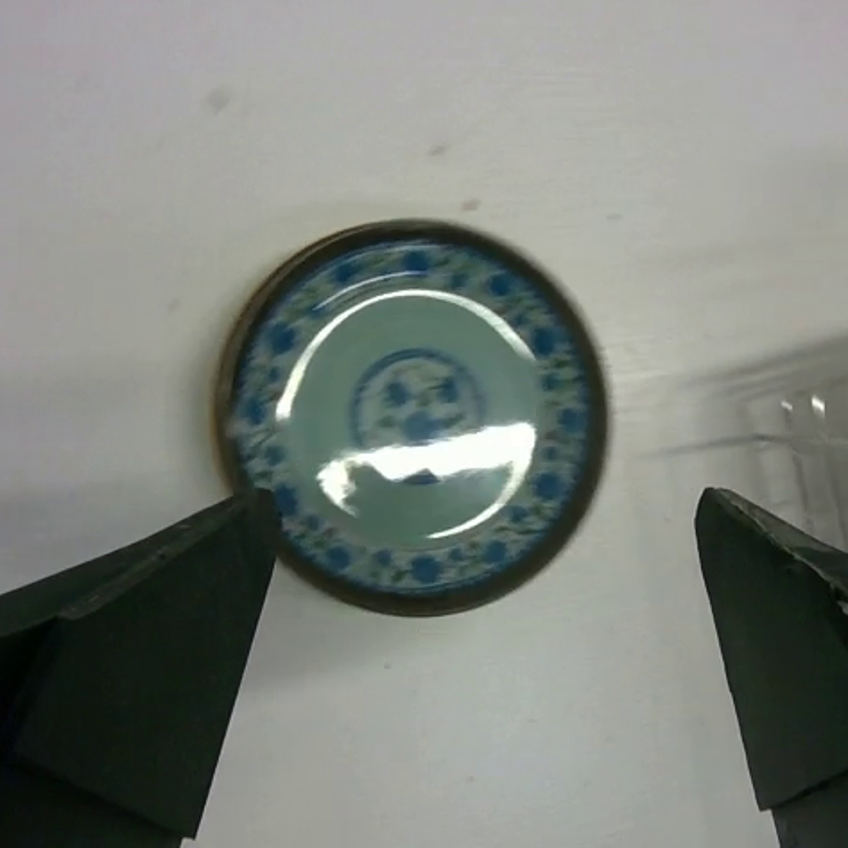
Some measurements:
> Which way is the pale teal patterned plate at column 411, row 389 from the fingertips, left or right, and how far? Give it in inches.
Roughly 1.3 inches left.
> Determine the axial distance between the fingertips and the pale teal patterned plate. Give it in inches.
Around 4.3 inches to go.
